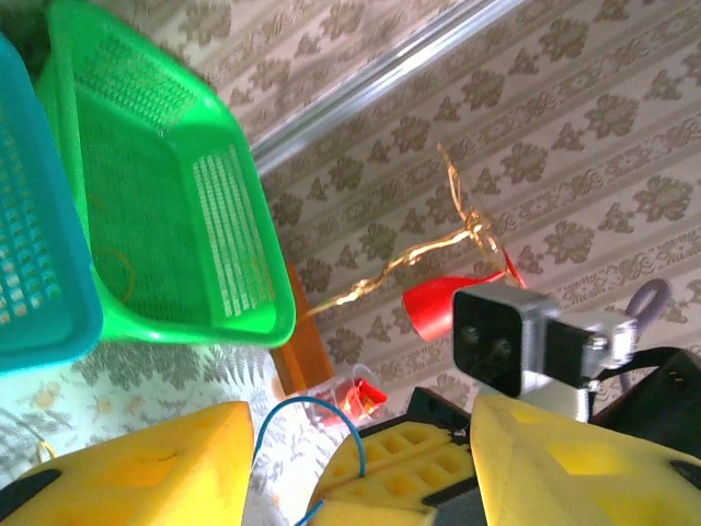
the teal basket located at (49, 301) lateral displacement from the gripper axis (inches): left by 7.9
remaining gripper advance to the teal basket located at (49, 301) (inches): 6.6
